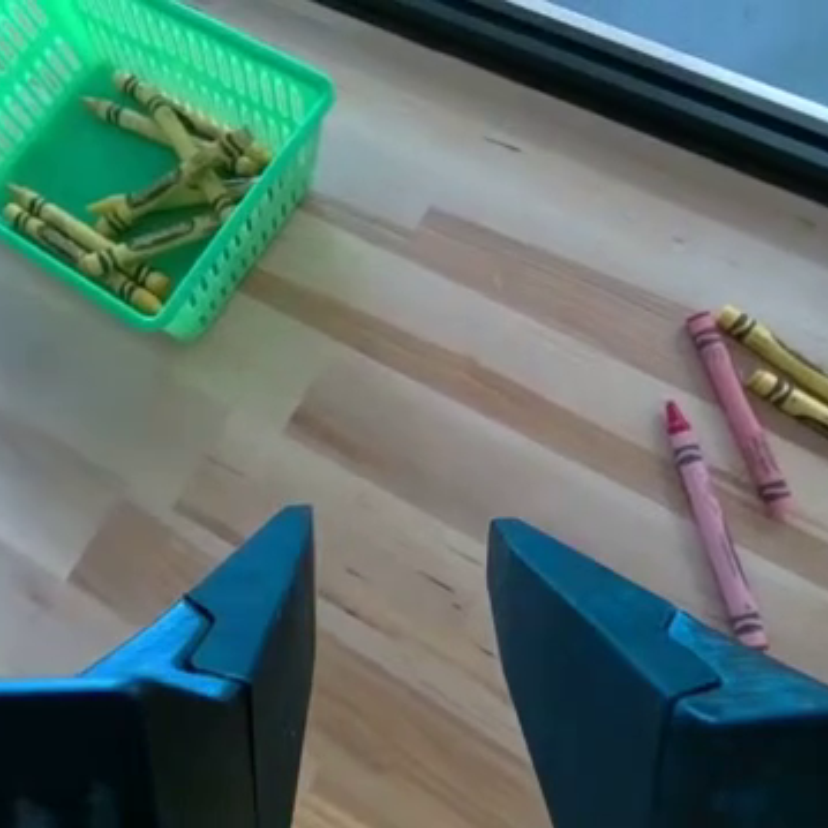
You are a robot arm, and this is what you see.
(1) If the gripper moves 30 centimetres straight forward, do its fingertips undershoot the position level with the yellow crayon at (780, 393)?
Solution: No
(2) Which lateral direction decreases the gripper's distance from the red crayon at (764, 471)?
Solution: Right
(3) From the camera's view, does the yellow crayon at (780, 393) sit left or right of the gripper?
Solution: Right
